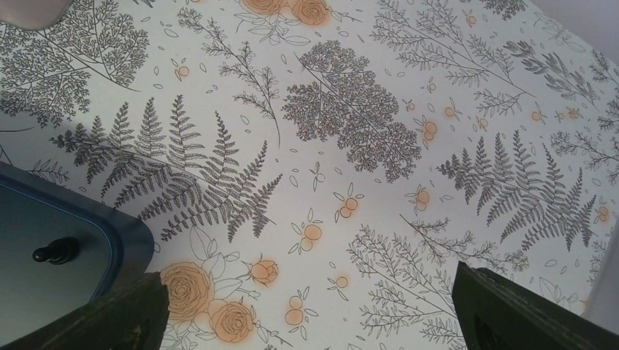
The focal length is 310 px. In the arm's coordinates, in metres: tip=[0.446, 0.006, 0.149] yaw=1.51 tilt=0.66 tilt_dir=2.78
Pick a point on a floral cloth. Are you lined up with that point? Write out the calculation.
Floral cloth: pixel (342, 144)
Where the gripper would land if it went straight down: (277, 259)
Offset right in the image ≈ 0.051 m
Offset up in the image ≈ 0.088 m
Image right, in the arm's axes = (cos(yaw), sin(yaw)) = (cos(1.51), sin(1.51)) = (0.061, 0.998)
Image up, in the arm's axes = (-sin(yaw), cos(yaw)) = (-0.998, 0.061)
Move = offset right · image right + offset up · image up = 0.051 · (0.061, 0.998) + 0.088 · (-0.998, 0.061) = (-0.085, 0.056) m
Target = tip + move = (0.446, 0.006) + (-0.085, 0.056) = (0.361, 0.062) m
Length of the move = √((-0.085)² + 0.056²) = 0.102 m
Lined up (within 0.02 m)? 0.102 ≥ 0.02, so no
